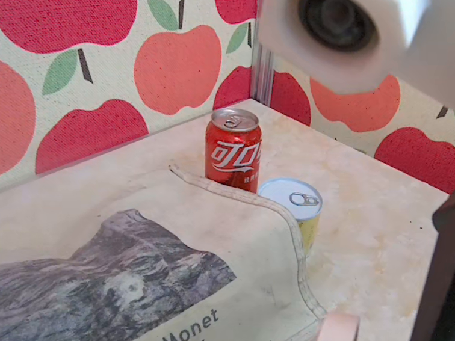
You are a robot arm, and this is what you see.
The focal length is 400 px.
Q: What's the actual width across the red can near (235, 127)?
A: 2.4 inches.
Q: Can you estimate how far the red can near (235, 127) is from the lid near (290, 192)?
A: 3.6 inches.
